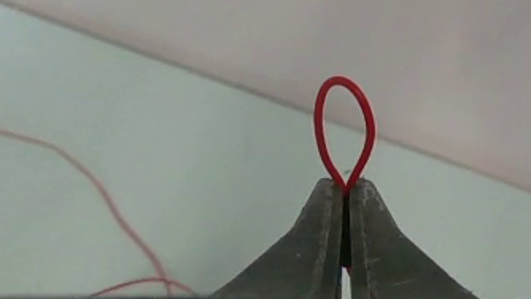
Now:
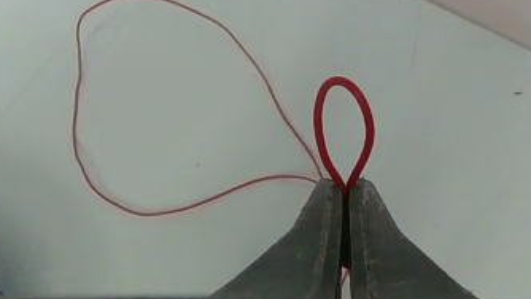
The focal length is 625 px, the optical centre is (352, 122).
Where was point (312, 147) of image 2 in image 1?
[155, 254]
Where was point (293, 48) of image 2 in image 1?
[131, 160]
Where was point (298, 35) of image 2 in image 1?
[135, 147]
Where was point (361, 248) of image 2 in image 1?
on the gripper
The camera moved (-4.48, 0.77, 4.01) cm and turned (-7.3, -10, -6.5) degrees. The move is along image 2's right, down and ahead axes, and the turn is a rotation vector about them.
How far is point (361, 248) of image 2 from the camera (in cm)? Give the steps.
Match in image 1: it moves with the camera, so can't triangulate
Depth by eye ≈ 9.8 cm
